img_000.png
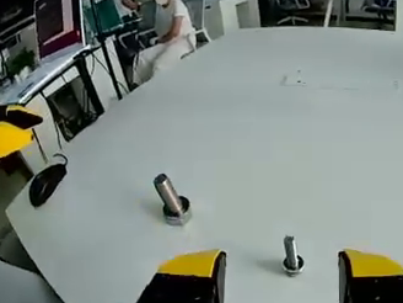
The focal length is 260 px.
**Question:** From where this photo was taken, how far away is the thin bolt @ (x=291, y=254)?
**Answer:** approximately 20.6 centimeters

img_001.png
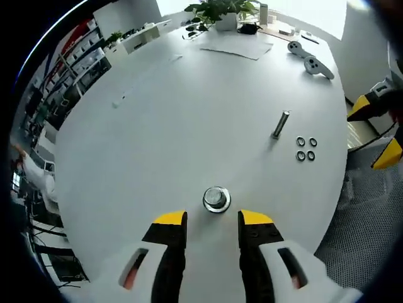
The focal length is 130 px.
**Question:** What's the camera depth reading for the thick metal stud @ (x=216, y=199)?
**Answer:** approximately 12.1 centimeters

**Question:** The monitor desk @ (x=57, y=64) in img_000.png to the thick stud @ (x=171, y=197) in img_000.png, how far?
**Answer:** approximately 56.3 centimeters

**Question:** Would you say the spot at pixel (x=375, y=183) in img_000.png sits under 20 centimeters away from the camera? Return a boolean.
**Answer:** false

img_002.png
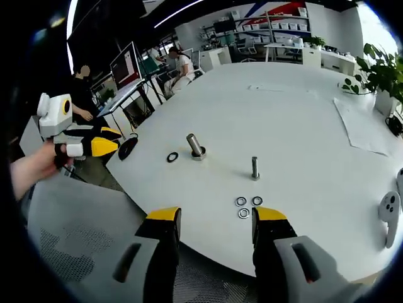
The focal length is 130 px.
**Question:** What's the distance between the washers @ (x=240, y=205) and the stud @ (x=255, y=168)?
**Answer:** approximately 7.1 centimeters

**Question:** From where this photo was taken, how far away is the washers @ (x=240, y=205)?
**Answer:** approximately 21.9 centimeters

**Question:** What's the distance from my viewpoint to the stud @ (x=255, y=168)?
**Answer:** approximately 22.1 centimeters

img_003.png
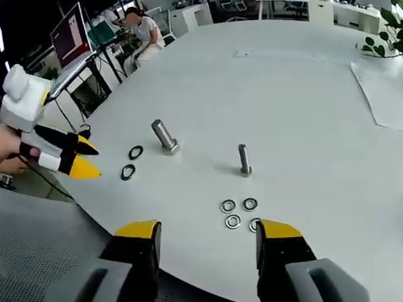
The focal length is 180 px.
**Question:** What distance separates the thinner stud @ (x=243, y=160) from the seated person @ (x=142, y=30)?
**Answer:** approximately 230.6 centimeters

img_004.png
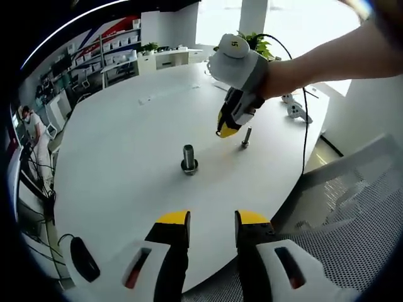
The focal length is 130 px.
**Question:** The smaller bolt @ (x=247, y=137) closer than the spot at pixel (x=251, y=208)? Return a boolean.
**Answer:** false

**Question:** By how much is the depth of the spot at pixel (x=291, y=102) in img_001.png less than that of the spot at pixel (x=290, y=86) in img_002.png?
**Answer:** 22.5 centimeters

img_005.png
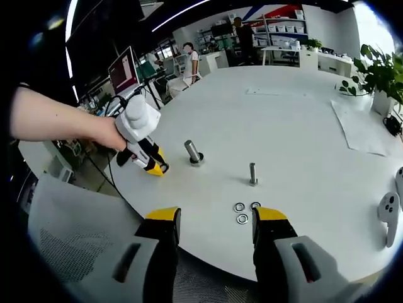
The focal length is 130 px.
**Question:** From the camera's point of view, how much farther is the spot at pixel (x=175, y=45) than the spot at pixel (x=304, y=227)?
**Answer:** approximately 447.6 centimeters

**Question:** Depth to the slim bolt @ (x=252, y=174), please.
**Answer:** approximately 22.3 centimeters

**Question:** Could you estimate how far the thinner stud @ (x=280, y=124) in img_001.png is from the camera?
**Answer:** approximately 18.0 centimeters

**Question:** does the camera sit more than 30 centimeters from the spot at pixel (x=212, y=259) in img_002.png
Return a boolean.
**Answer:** false

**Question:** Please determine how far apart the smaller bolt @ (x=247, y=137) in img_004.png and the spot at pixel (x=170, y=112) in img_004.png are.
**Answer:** approximately 27.3 centimeters

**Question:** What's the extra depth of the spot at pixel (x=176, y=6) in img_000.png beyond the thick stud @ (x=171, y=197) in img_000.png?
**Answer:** approximately 200.1 centimeters

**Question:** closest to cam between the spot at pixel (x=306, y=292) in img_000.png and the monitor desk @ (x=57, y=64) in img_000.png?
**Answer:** the spot at pixel (x=306, y=292) in img_000.png

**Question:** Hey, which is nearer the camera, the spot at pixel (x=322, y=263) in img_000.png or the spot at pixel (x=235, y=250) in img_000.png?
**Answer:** the spot at pixel (x=322, y=263) in img_000.png

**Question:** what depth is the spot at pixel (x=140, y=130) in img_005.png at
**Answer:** approximately 21.1 centimeters

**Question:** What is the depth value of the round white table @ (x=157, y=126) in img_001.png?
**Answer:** approximately 25.5 centimeters

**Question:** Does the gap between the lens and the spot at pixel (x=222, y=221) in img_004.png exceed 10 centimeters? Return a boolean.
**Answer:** true

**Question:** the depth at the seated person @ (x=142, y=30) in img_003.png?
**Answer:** approximately 176.0 centimeters

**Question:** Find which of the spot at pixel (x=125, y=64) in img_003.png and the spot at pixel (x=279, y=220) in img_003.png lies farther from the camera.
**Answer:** the spot at pixel (x=125, y=64) in img_003.png

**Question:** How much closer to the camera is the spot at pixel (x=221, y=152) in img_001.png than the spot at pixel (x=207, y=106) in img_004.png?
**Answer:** 25.4 centimeters

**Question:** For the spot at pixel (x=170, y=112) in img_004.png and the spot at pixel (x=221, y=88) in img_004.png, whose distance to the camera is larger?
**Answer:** the spot at pixel (x=221, y=88) in img_004.png

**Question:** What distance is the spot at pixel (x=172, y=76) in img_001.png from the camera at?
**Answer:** approximately 33.2 centimeters

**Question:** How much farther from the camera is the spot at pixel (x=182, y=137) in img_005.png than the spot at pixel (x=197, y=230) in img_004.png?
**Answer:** 22.1 centimeters

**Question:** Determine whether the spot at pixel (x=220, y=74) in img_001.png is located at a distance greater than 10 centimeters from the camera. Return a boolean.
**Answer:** true

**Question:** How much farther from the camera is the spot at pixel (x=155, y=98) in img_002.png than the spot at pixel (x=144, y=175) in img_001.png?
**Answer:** 191.4 centimeters

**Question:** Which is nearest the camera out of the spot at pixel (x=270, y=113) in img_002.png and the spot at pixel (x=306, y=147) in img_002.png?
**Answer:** the spot at pixel (x=306, y=147) in img_002.png

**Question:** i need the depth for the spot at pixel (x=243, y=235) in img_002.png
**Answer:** approximately 18.0 centimeters

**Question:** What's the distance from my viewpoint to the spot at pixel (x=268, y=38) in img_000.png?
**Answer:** approximately 90.4 centimeters

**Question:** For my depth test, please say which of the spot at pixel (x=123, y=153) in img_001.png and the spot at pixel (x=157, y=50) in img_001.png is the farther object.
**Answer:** the spot at pixel (x=157, y=50) in img_001.png

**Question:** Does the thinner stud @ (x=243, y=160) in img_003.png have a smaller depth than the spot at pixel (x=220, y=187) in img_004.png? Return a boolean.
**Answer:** true

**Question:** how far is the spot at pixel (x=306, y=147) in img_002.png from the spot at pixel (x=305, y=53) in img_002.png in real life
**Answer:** approximately 275.2 centimeters

